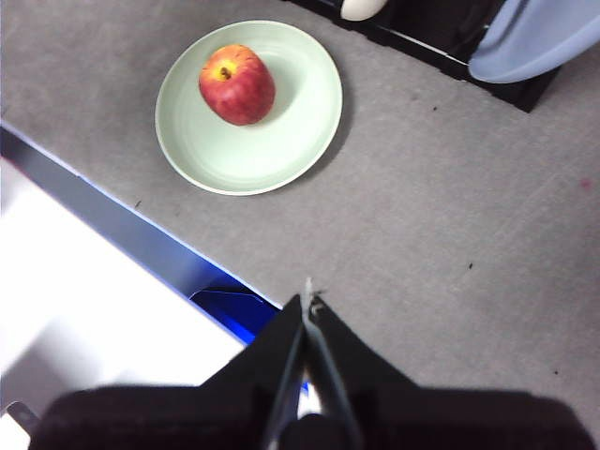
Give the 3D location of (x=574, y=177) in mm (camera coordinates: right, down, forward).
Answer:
(255, -44, 406)

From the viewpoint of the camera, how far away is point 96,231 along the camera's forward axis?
459 millimetres

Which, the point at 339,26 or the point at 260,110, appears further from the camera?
the point at 339,26

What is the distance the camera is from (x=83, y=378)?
0.419m

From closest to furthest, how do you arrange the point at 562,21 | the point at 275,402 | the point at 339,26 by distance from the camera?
the point at 275,402 < the point at 562,21 < the point at 339,26

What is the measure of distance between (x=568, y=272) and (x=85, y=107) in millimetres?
542

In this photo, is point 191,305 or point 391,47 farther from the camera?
point 391,47

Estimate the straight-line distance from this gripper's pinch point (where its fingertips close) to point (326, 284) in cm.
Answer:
28.4

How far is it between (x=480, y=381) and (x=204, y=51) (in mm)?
438

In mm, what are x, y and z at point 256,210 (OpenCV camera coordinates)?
(-54, -14, 443)

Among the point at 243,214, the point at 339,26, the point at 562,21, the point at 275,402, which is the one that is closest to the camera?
the point at 275,402

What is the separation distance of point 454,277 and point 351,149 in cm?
16.5

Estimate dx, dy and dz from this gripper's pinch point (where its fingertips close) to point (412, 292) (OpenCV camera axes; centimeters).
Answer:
(10.0, 4.0, 26.8)

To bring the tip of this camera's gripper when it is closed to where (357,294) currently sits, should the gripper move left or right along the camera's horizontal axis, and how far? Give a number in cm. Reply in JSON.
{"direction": "right", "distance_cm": 4.9}

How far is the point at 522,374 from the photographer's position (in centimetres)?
37.3

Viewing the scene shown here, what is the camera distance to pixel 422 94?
0.448m

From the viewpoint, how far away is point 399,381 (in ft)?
0.269

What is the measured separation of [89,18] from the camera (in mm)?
530

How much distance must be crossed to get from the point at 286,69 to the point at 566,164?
0.303 meters

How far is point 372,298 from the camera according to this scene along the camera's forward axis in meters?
0.406

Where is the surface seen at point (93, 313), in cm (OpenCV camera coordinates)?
(-21.8, 9.2, 43.3)

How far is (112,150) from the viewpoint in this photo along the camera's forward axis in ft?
1.578

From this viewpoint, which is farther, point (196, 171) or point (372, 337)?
point (196, 171)

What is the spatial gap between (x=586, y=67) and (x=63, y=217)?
572 millimetres

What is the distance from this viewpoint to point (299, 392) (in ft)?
0.384

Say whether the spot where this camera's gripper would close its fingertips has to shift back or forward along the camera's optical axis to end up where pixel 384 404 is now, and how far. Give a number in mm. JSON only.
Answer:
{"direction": "back", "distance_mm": 78}

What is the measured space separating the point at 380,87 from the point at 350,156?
8.4 cm
